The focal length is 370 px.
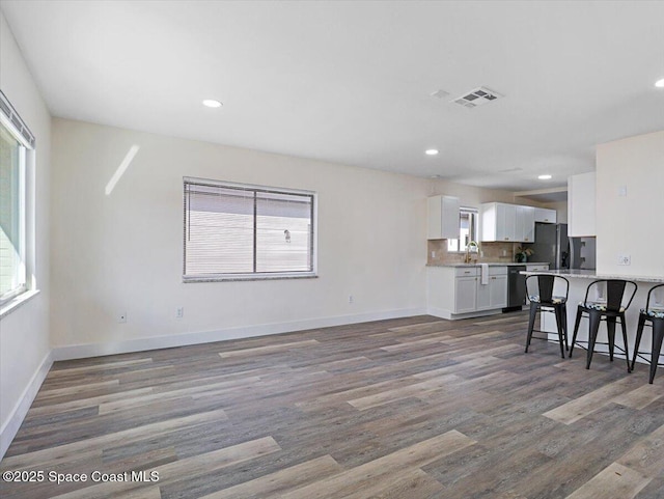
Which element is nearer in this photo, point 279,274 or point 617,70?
point 617,70

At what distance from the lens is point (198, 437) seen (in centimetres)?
233

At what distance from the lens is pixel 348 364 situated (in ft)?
12.5

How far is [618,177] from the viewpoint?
4.23 m

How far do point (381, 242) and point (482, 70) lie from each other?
3.68 metres

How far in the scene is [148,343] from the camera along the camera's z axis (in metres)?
4.23

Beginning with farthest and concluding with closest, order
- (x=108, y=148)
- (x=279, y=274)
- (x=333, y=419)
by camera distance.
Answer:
(x=279, y=274), (x=108, y=148), (x=333, y=419)

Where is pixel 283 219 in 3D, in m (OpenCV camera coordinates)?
(-0.69, -0.43, 5.25)

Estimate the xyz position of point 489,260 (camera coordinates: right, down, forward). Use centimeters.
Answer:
(331, 24, 777)

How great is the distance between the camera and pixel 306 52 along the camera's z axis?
247 cm

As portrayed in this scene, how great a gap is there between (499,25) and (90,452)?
11.2 feet

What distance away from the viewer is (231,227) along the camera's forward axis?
4.82 meters

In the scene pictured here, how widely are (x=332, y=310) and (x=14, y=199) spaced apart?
156 inches

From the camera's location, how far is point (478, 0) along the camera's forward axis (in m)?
1.92

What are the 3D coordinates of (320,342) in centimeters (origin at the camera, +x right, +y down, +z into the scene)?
(-15, 117, 464)

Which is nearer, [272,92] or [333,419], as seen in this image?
[333,419]

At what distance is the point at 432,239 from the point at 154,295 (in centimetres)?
467

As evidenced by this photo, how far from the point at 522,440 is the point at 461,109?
2746 millimetres

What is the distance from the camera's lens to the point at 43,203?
11.0 ft

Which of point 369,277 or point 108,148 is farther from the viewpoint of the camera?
point 369,277

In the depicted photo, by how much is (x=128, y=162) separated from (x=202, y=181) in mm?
824

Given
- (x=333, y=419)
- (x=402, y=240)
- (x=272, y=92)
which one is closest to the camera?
(x=333, y=419)

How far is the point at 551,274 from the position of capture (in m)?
4.27
